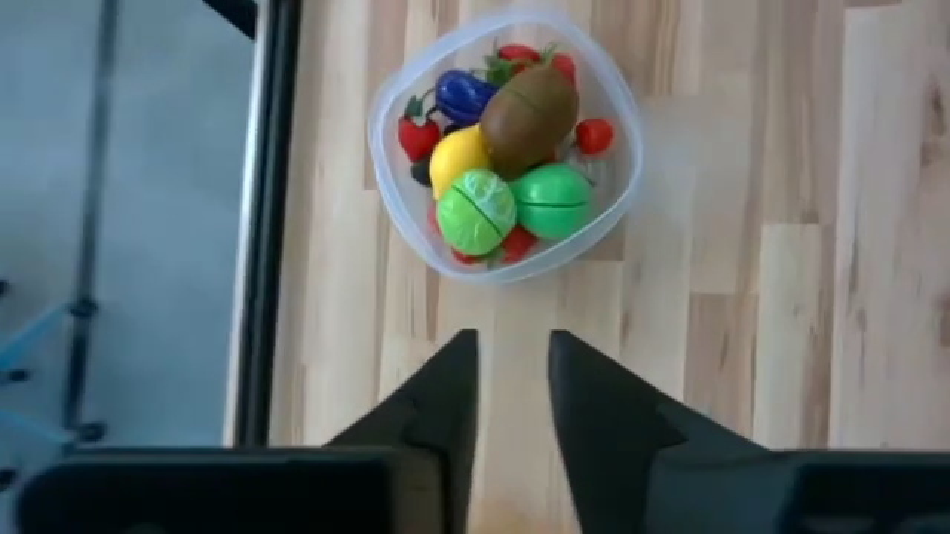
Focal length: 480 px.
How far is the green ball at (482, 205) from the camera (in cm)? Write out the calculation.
True size ≈ 5.1 cm
Endpoints: (447, 242), (504, 184)
Size in pixels = √((504 − 447)² + (242 − 184)²) = 81 px
Depth = focal length × true size ÷ size in pixels = 480 × 5.1 ÷ 81 = 30.2 cm
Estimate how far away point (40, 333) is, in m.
1.507
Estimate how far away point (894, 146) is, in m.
0.309
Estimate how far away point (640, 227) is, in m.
0.342
